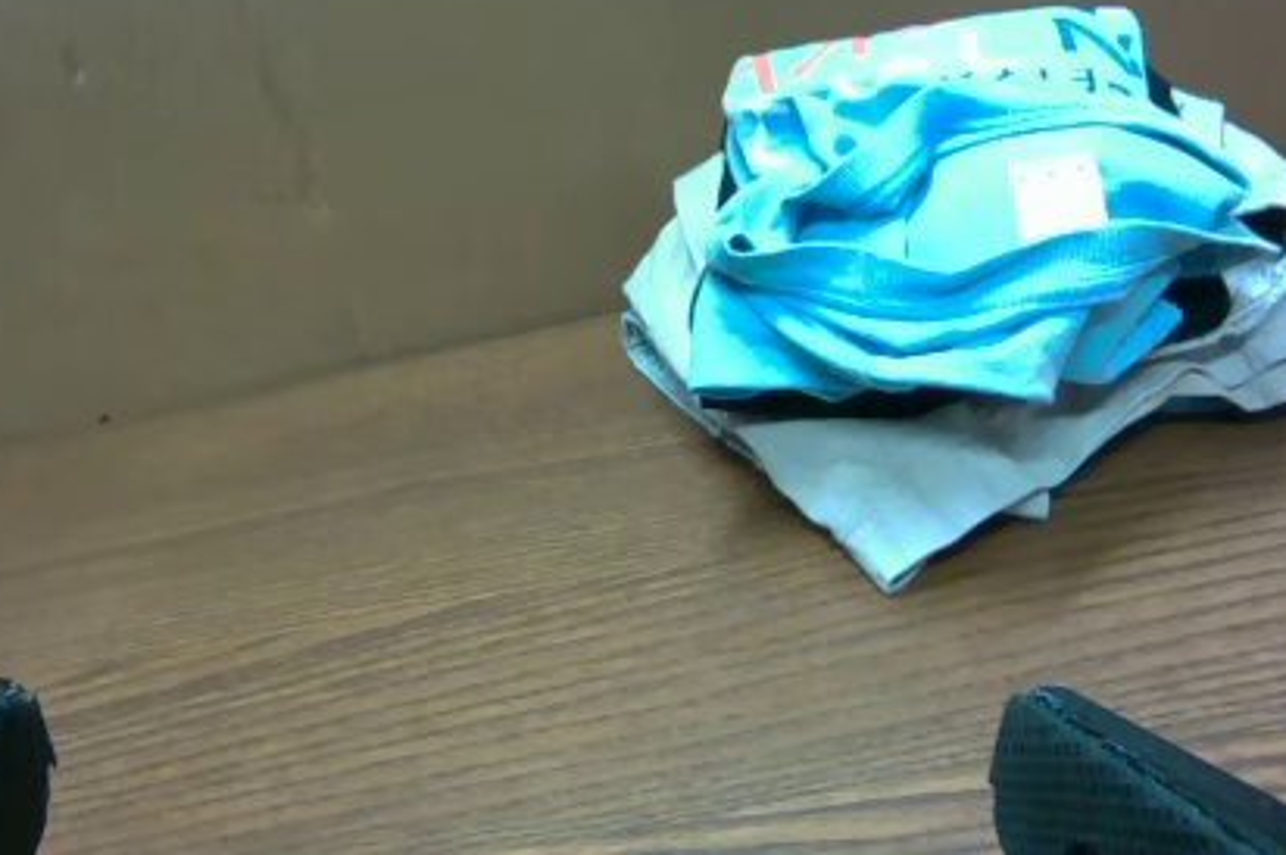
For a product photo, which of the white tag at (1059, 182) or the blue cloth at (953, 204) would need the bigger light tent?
The blue cloth
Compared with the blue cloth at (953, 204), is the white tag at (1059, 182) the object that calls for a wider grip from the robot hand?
No
